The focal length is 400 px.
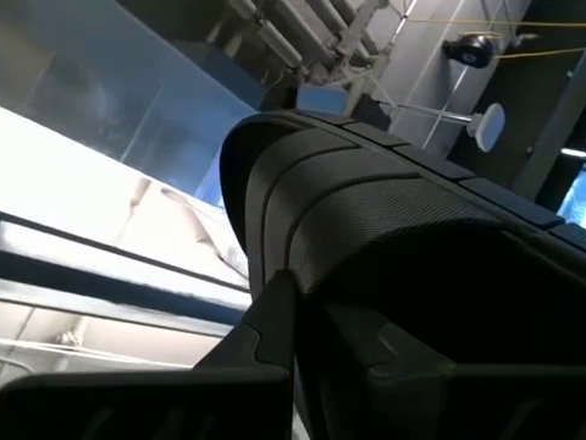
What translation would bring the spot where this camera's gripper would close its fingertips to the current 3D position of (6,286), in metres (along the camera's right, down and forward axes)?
(-0.663, 0.134, 0.754)

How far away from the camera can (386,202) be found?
10.3 cm

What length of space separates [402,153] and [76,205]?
1.79 m

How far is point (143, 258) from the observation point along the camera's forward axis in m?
1.15

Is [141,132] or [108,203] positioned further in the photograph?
[108,203]

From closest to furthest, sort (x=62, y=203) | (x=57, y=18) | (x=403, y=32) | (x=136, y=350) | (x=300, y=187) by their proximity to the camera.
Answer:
(x=300, y=187) → (x=57, y=18) → (x=62, y=203) → (x=136, y=350) → (x=403, y=32)

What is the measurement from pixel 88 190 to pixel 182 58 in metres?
0.80

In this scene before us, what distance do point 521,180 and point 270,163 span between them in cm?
382.3

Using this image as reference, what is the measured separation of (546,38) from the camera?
3.58 m

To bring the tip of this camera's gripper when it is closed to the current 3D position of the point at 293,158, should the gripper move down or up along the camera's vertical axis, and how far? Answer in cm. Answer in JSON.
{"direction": "up", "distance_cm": 4.0}

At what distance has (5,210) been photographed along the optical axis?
84.9 cm

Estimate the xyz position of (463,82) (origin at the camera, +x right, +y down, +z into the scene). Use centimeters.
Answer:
(145.0, -117.6, 347.3)

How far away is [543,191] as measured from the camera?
11.623ft

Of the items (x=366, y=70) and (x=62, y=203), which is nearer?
(x=62, y=203)

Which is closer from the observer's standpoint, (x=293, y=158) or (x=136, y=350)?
(x=293, y=158)

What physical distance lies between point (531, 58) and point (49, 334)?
4260 mm

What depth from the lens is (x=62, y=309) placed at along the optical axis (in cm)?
101.0

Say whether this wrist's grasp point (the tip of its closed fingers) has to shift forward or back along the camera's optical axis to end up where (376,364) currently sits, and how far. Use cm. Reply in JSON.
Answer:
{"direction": "back", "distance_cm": 4.9}

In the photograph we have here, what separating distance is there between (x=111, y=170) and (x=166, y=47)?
2.490 ft

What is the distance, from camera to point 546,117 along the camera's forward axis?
134.36 inches

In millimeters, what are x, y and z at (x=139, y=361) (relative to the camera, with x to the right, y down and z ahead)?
(-834, 766, 2095)

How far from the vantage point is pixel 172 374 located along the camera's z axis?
0.114ft

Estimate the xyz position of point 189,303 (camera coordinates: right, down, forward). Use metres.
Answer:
(-0.337, 0.272, 1.271)

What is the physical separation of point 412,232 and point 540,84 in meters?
4.23

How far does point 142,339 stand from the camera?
2077mm

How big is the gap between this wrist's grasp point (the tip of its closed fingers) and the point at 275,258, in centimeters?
1.7

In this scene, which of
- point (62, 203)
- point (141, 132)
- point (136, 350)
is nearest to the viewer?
point (141, 132)
